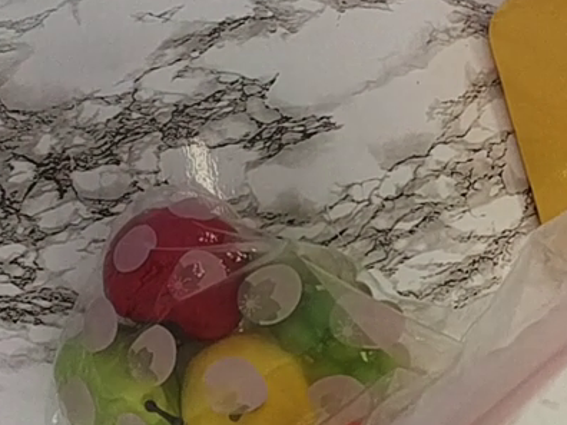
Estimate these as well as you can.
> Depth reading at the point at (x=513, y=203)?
Approximately 35.0 cm.
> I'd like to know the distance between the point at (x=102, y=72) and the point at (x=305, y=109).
Approximately 14.5 cm.
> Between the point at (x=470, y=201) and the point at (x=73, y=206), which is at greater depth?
The point at (x=470, y=201).
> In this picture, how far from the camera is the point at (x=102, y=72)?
Approximately 31.0 cm.
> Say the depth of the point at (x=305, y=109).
Approximately 33.2 cm.
